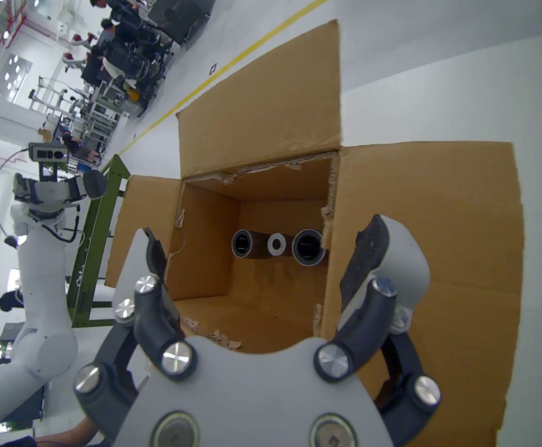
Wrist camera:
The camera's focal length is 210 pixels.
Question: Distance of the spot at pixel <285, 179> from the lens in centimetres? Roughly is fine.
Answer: 28

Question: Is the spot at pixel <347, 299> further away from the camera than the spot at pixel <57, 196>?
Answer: no

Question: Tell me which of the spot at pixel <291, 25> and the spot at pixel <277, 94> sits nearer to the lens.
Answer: spot at pixel <277, 94>

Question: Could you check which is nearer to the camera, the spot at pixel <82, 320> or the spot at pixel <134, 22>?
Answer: spot at pixel <82, 320>

